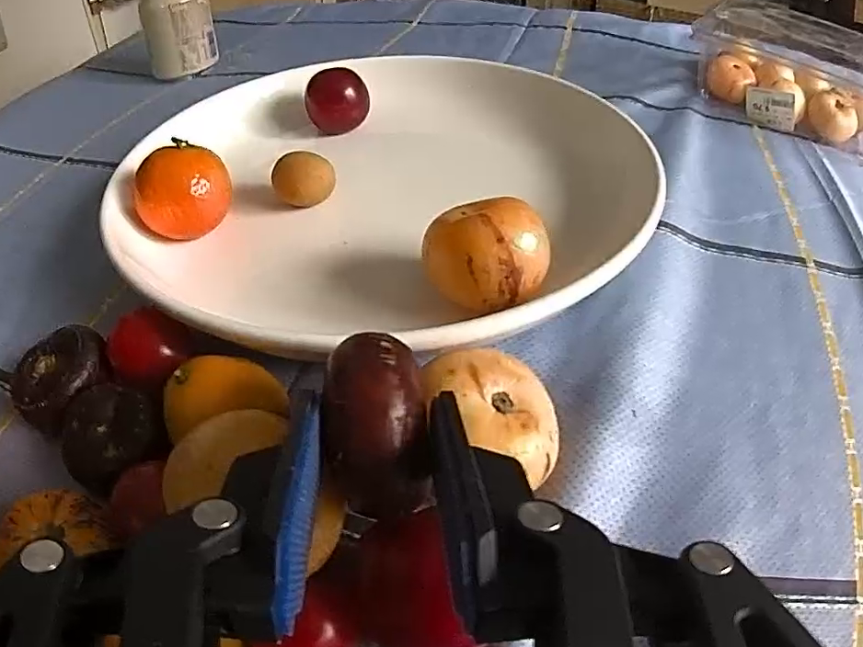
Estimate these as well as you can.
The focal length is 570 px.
Operator: For the tangerine at [181, 189] to be kept by the crop, which half of the frame should be trimmed off, right or left?
Robot: Right
Operator: If the dark purple oval fruit at [373, 424] should be pushed away from the tangerine at [181, 189], do the fingers go on its right or left side in the camera image?
Robot: Left
Operator: Pulled directly away from the camera, would the dark purple oval fruit at [373, 424] lead the way ahead of the small brown fruit at [303, 178]?
Robot: No
